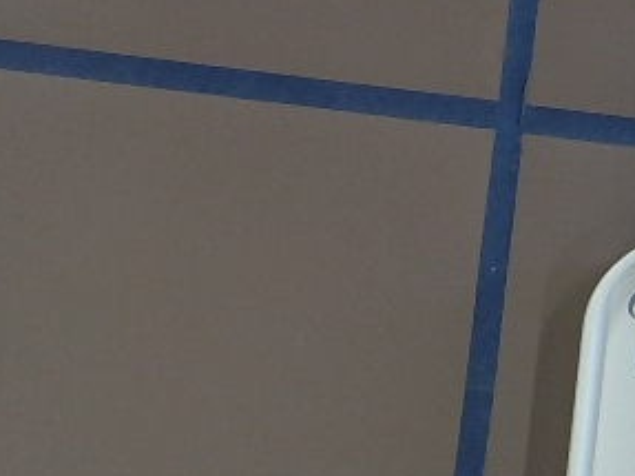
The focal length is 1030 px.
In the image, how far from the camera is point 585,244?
0.35 m

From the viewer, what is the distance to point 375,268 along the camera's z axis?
350 millimetres

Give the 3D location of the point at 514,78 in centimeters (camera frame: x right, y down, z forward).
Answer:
(6.7, -5.4, 35.5)

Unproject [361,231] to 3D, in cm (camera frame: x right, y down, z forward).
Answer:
(1.5, -0.2, 35.1)

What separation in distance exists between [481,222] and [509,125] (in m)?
0.04

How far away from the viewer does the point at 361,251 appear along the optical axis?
0.35m

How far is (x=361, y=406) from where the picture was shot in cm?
34.8

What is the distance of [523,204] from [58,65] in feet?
0.54

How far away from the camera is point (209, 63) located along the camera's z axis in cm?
35.2

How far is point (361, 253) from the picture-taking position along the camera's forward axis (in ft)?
1.15

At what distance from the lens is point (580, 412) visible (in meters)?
0.34

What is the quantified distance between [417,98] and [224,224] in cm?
7.8

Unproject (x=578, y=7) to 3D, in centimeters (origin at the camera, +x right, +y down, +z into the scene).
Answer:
(8.9, -7.9, 35.7)

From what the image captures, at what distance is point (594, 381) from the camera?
0.35m

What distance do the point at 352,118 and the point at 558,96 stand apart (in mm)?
71

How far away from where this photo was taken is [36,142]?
0.35 meters

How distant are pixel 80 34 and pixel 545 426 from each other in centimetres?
20.6

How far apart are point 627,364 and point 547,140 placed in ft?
0.27
